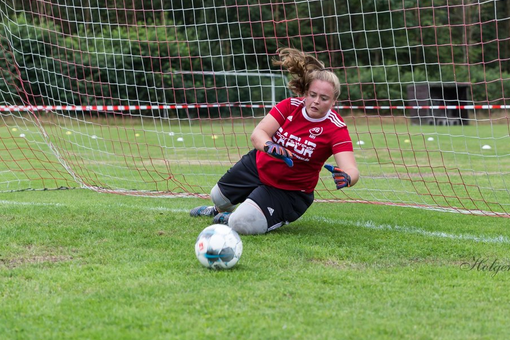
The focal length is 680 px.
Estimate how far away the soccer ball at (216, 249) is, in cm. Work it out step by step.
Opposite edges: (194, 246), (243, 246)
Physical size: about 26.8 cm
Apparent size = 243 - 194 = 49 px
Depth = focal length * physical size / apparent size = 680 * 26.8 / 49 = 371.9 cm
